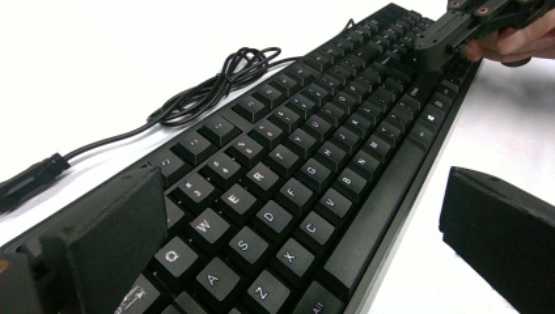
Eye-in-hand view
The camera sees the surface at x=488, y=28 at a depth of 195 millimetres.
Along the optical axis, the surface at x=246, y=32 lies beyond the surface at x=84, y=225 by 235 millimetres.
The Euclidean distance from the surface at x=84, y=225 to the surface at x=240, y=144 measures 111 millimetres.
